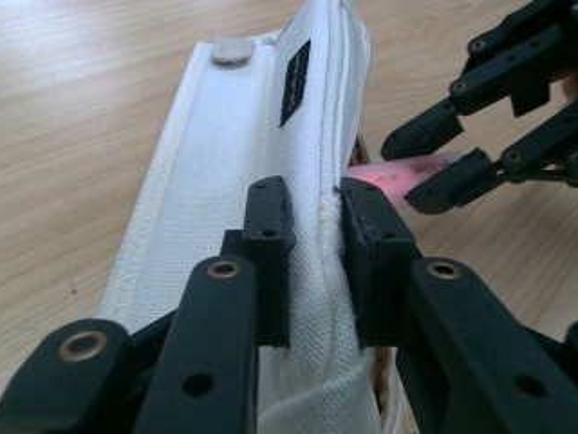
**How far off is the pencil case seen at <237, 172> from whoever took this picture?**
approximately 20.6 cm

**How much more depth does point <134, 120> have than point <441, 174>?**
approximately 4.9 cm

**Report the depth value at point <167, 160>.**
approximately 20.8 cm

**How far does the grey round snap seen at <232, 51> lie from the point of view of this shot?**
approximately 24.9 cm

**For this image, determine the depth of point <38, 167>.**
approximately 19.8 cm

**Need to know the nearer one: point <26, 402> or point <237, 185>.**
point <26, 402>

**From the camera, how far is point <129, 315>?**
approximately 16.3 cm

